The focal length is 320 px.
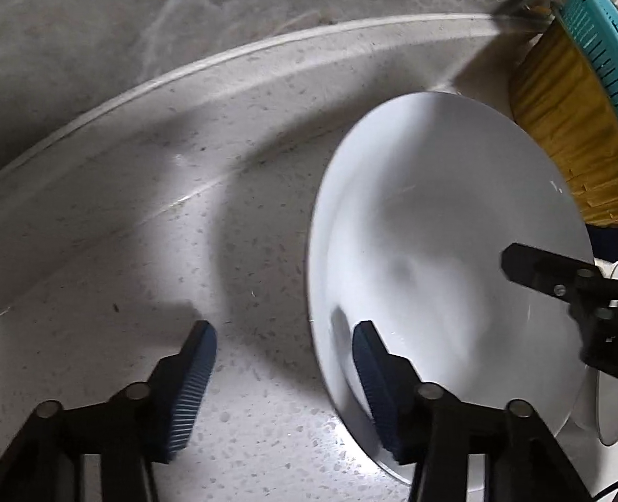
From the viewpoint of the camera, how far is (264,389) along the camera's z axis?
14.2 cm

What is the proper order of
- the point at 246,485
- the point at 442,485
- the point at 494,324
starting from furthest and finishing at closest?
the point at 494,324
the point at 246,485
the point at 442,485

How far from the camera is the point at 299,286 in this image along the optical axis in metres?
0.158

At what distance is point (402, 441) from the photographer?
0.205 ft

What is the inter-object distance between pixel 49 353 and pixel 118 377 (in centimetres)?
4.1

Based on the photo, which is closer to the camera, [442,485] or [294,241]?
[442,485]

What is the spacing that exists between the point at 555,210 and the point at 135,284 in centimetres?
22.8

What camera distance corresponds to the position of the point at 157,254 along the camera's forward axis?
5.72 inches

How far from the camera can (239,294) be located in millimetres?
149

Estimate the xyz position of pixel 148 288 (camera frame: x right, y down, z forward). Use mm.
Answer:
(-75, 18, 140)

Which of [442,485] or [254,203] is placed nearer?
[442,485]

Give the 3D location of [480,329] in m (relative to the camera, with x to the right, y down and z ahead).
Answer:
(0.102, 0.046, 0.169)

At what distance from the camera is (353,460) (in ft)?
0.469

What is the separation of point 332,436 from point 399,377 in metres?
0.088

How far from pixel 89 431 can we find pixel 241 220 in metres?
0.120

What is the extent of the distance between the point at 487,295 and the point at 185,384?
6.70 inches

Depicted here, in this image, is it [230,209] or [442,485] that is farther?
[230,209]

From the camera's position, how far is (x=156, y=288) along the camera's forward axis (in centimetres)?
14.0

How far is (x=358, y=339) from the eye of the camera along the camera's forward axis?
105mm

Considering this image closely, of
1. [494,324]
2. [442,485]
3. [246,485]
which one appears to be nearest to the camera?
[442,485]

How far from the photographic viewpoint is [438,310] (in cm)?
16.8

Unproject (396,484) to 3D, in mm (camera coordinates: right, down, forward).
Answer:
(52, 130, 144)
